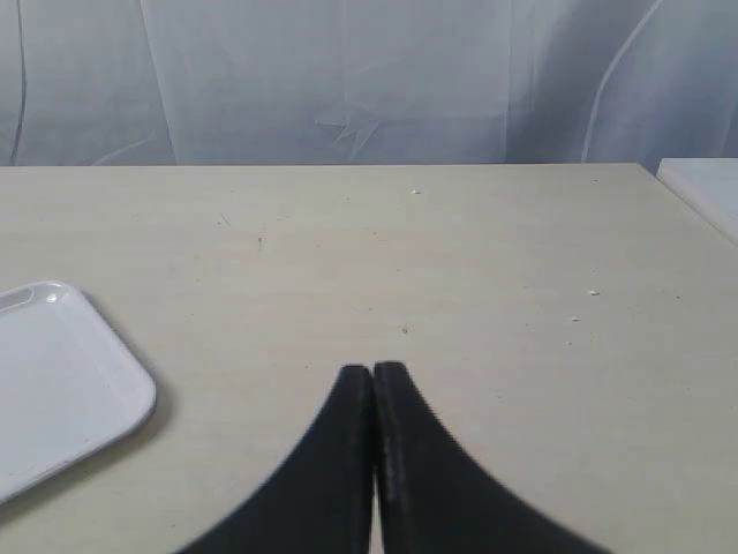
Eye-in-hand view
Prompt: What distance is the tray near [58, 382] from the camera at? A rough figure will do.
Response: 0.37m

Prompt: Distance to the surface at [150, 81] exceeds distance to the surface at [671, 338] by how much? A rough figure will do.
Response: 0.33m

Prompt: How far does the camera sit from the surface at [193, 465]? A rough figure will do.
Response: 0.32m

